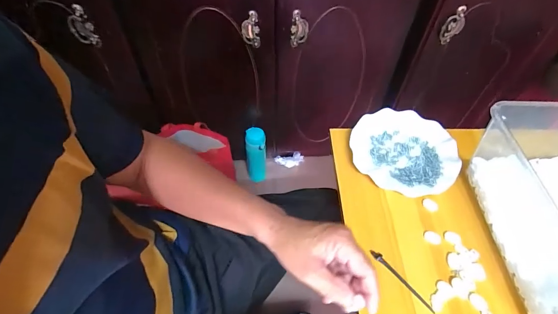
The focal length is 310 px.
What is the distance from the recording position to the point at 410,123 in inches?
22.56

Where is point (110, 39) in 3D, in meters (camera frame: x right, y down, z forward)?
(-0.358, -0.250, 0.670)

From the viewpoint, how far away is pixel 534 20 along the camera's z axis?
700 millimetres

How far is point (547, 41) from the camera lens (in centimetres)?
75.1

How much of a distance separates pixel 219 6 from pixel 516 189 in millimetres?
664

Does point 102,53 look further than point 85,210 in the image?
Yes

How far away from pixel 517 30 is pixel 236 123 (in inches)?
30.15

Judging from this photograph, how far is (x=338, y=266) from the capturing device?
1.187 feet

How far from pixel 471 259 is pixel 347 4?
1.889 ft

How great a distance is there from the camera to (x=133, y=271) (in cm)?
34.7

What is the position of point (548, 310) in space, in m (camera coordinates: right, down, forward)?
(0.323, 0.184, 0.353)

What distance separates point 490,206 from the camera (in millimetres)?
452

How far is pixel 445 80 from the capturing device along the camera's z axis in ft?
2.710

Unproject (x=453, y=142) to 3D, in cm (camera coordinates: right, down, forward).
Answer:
(31.3, -2.6, 53.8)

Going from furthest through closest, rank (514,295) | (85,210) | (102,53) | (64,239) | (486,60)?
1. (486,60)
2. (102,53)
3. (514,295)
4. (85,210)
5. (64,239)

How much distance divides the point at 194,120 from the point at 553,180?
0.824m

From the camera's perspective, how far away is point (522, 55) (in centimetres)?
79.1

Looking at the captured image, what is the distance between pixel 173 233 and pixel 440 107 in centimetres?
79.3

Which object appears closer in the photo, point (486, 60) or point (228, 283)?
point (228, 283)

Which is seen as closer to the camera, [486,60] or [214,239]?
[214,239]

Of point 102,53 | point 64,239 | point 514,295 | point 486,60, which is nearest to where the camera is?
point 64,239

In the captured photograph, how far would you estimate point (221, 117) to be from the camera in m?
0.918

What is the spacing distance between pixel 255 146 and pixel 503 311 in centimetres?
69.6
